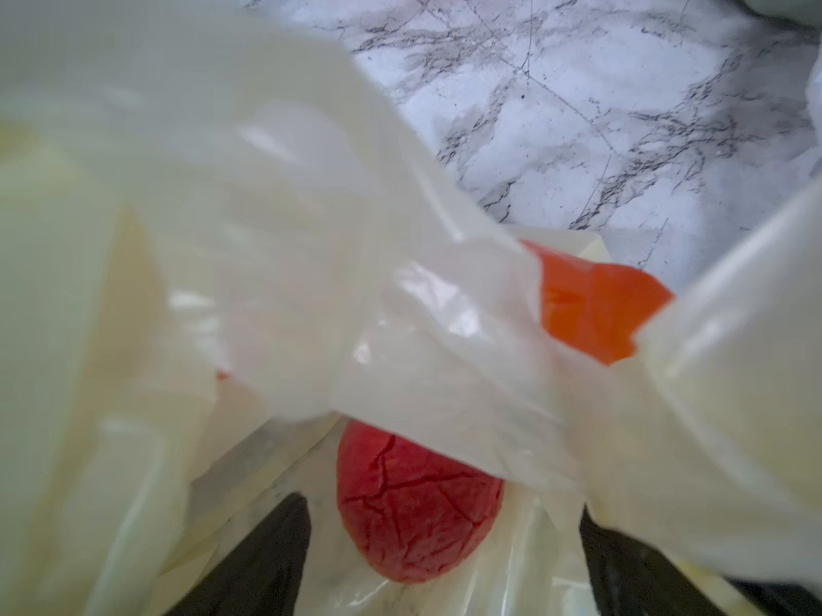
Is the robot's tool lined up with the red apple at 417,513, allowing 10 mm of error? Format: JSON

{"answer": false}

